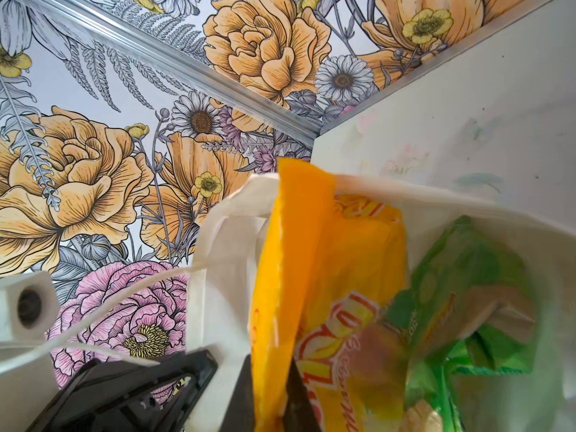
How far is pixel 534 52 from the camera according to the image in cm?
31.1

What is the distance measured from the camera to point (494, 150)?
12.37 inches

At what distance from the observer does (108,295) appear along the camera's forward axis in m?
0.476

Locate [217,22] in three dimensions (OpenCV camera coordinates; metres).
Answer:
(-0.135, -0.339, 0.464)

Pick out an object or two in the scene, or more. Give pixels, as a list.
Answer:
- green packet [468,284]

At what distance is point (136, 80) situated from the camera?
1.731 ft

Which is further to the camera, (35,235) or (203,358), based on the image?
(35,235)

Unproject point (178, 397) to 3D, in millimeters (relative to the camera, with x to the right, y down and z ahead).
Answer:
(-69, 106, 141)

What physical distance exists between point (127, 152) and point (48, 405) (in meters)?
0.494

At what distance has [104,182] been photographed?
1.588 ft

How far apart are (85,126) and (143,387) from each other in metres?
0.550

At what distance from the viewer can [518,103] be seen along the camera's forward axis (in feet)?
1.011

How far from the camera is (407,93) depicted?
1.491ft

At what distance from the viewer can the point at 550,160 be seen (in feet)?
0.885

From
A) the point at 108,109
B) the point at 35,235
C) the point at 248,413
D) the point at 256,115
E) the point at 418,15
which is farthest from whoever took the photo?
the point at 256,115

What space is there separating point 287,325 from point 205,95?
65.0 centimetres

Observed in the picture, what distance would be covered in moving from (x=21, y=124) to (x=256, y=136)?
0.480 m

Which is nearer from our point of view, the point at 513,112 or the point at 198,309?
the point at 198,309
